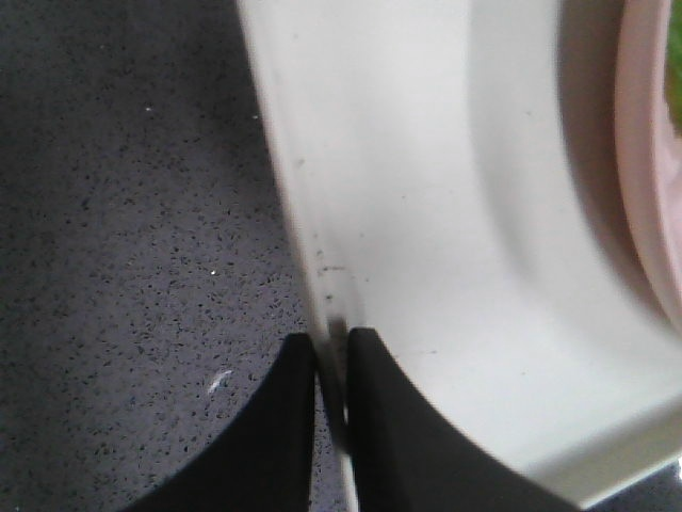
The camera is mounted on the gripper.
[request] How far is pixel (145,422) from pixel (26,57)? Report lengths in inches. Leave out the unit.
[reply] 7.7
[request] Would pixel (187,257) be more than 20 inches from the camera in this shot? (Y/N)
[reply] N
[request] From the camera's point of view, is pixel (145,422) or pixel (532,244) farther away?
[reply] pixel (145,422)
